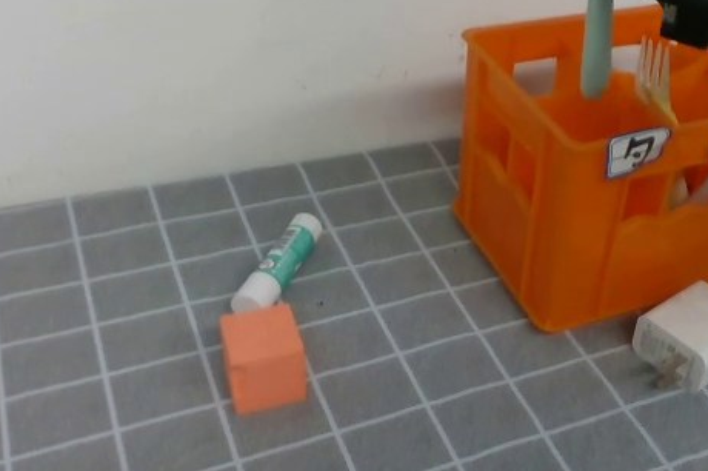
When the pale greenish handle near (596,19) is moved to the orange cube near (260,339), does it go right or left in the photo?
Left
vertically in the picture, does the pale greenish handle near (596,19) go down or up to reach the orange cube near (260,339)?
Down
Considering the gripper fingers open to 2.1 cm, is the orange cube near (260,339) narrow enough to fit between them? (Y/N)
N
